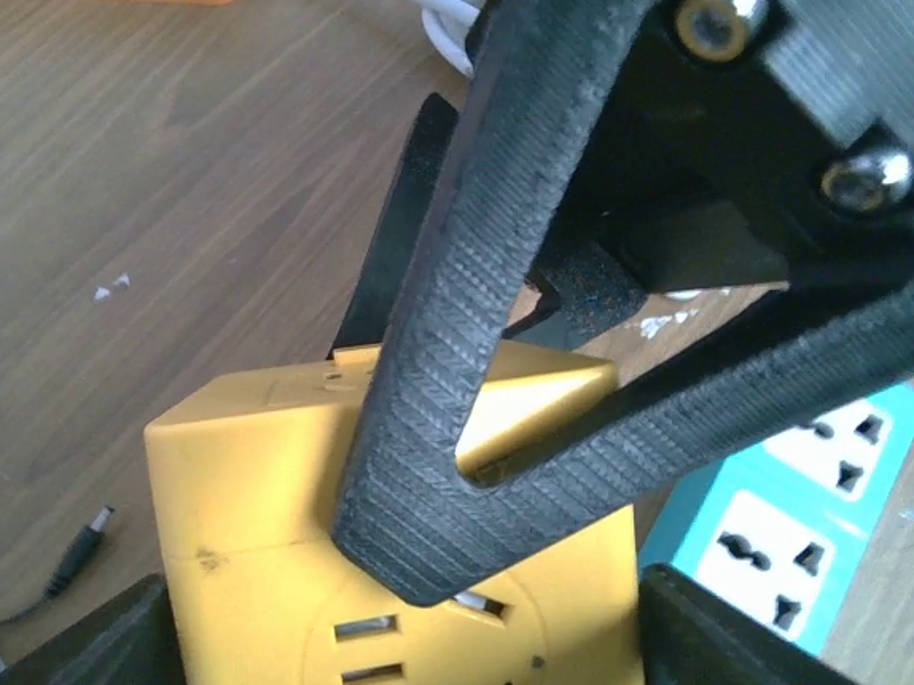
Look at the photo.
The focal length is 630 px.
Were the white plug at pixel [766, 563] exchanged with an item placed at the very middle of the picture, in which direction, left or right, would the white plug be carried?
left
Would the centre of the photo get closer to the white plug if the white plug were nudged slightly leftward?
yes
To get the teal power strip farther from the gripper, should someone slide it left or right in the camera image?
right
